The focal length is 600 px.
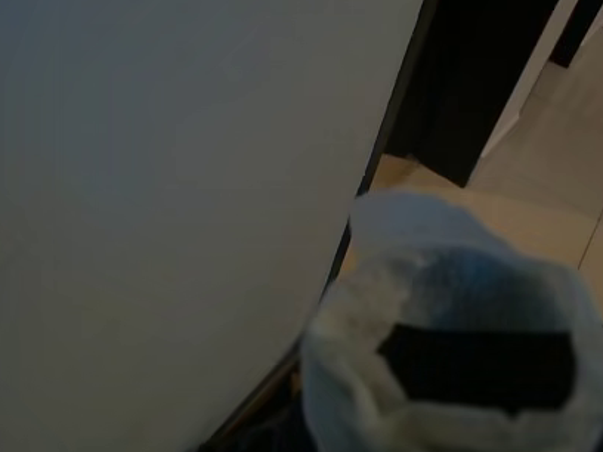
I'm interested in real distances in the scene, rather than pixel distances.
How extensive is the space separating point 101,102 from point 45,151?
0.03 metres

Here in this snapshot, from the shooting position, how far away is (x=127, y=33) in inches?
10.23

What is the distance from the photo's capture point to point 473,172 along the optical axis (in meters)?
1.37

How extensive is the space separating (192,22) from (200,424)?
1.692ft

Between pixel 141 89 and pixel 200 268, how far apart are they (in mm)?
181

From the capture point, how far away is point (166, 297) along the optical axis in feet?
1.39

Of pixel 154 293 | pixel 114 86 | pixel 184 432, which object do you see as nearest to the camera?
pixel 114 86

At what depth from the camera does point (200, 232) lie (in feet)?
1.35

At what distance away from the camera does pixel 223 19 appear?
306 millimetres

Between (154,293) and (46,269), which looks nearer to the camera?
(46,269)

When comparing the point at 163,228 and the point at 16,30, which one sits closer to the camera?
the point at 16,30

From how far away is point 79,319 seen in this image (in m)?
0.35

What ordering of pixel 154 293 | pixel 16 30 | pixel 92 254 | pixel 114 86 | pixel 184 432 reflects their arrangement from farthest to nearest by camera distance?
pixel 184 432 > pixel 154 293 > pixel 92 254 > pixel 114 86 > pixel 16 30

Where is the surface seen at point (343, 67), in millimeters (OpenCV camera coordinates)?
(32, -118, 454)

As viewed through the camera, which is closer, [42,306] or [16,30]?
[16,30]

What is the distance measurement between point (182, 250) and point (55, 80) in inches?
7.00

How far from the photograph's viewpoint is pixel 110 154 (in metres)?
0.29

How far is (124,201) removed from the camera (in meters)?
0.32

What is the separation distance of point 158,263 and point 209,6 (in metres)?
0.17

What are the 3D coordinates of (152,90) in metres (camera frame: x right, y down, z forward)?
(-0.068, -0.063, 0.293)

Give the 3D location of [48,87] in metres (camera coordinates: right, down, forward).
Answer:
(-0.095, -0.052, 0.243)

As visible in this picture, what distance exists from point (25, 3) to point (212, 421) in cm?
59.1

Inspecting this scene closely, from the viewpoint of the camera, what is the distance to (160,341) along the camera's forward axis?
17.92 inches
